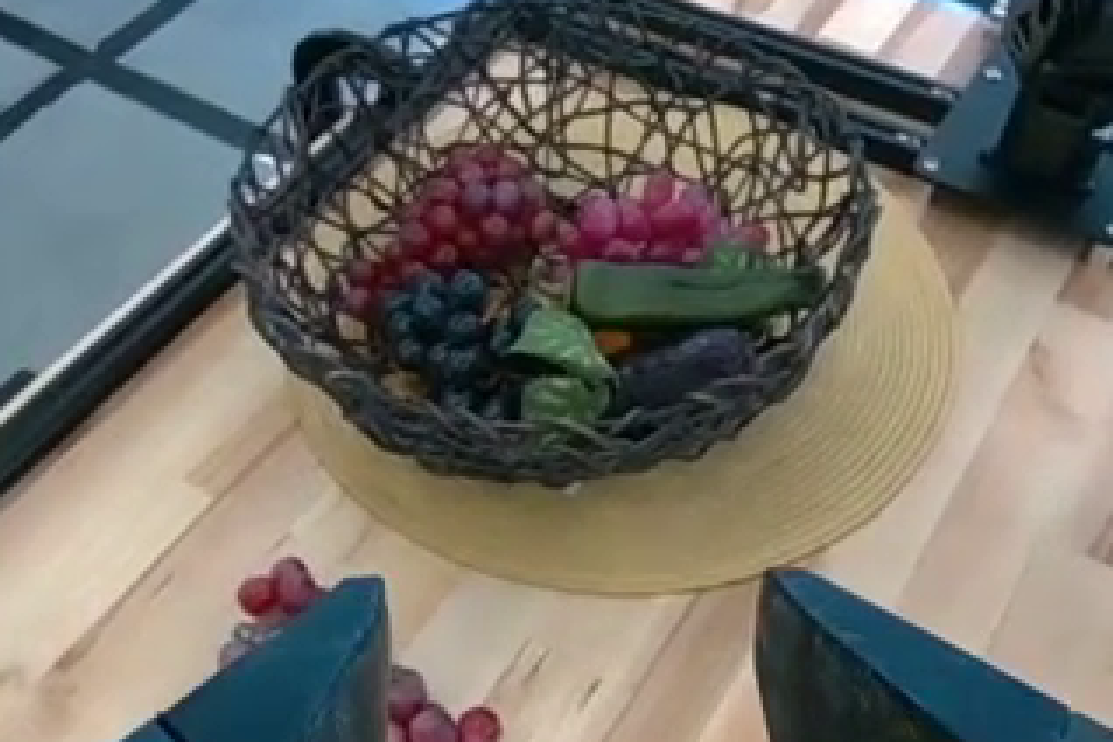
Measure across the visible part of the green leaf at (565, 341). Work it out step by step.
Real size ~ 4.0 cm
Endpoints: (521, 325), (603, 356)
Size in pixels = sqrt((603 - 521)**2 + (356 - 325)**2) = 88 px
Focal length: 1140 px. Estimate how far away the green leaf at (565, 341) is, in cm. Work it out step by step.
Distance from the camera = focal length * real size / size in pixels = 1140 * 4.0 / 88 = 51.8 cm
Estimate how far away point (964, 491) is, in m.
0.556
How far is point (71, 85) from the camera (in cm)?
221.6
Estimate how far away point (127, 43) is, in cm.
229.5
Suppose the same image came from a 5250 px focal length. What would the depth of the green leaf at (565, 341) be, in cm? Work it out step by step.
Distance from the camera = focal length * real size / size in pixels = 5250 * 4.0 / 88 = 238.6 cm
